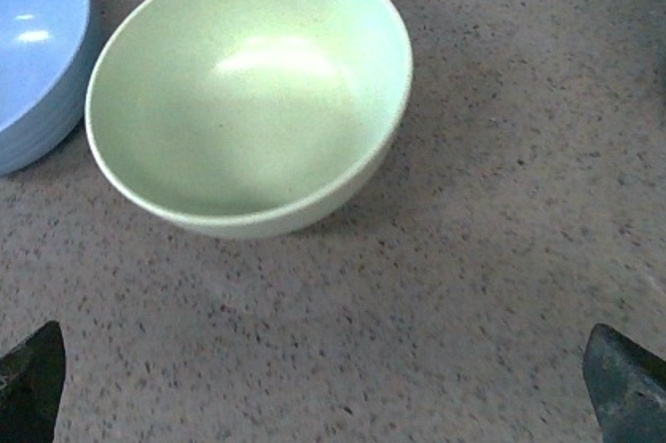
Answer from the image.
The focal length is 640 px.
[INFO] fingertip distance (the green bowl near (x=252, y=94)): 21.6 centimeters
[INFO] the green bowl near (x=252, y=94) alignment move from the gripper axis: left: 1.2 centimeters and down: 4.0 centimeters
